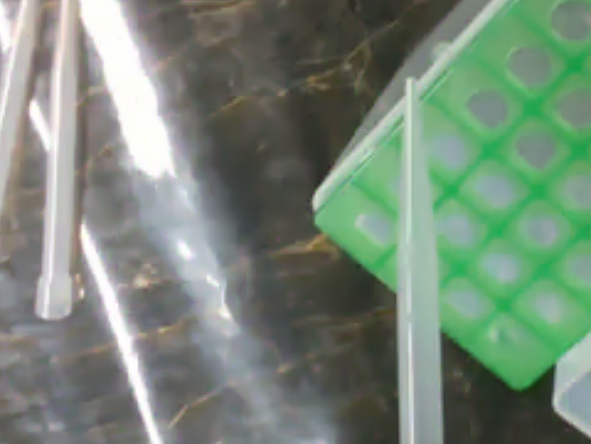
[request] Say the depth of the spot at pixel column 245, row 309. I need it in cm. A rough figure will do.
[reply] 50 centimeters, roughly.
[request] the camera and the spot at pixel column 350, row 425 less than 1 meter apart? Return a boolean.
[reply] True
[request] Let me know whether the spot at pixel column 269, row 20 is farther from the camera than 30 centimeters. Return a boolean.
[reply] True
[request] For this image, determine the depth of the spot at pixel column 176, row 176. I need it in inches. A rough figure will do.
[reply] Its depth is about 19 inches.
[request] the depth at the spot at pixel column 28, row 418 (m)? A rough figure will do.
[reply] Estimated at 0.56 meters.
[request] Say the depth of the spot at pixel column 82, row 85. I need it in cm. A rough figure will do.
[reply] 47 centimeters from the camera.
